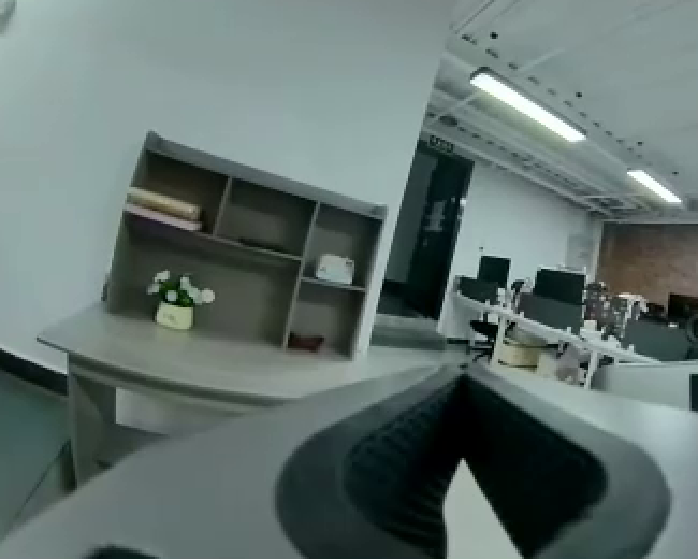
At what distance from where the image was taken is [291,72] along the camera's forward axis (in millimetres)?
1111

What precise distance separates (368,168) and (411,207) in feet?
11.945

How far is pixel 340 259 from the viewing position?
1.217 meters

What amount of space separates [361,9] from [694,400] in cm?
156.3

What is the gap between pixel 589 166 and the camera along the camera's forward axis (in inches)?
125.83

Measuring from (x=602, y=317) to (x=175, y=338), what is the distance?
2825mm

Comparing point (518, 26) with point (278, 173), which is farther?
point (518, 26)

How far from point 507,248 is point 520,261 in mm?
319

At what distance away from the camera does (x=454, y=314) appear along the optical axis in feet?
13.777

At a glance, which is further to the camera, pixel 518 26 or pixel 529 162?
pixel 529 162

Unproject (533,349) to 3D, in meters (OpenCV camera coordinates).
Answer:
(1.868, 0.810, 3.060)

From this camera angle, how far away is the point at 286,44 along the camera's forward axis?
1.083 metres

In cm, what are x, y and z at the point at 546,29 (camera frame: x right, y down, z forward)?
(119.0, -162.5, 143.4)

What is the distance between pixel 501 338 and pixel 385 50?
116.27 inches

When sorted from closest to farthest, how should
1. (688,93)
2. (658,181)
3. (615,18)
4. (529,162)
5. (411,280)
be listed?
(615,18)
(688,93)
(658,181)
(529,162)
(411,280)

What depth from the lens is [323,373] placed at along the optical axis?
1086 millimetres

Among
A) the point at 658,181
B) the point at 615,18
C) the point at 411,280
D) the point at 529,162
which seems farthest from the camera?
the point at 411,280

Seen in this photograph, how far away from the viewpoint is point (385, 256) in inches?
52.64

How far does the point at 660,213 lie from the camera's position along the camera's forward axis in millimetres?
3413

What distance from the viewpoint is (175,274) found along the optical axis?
1169 mm

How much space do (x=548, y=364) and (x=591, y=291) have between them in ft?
4.083

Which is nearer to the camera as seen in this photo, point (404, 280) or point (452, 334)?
point (452, 334)

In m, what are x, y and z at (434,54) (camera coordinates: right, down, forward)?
(0.335, -1.011, 1.214)
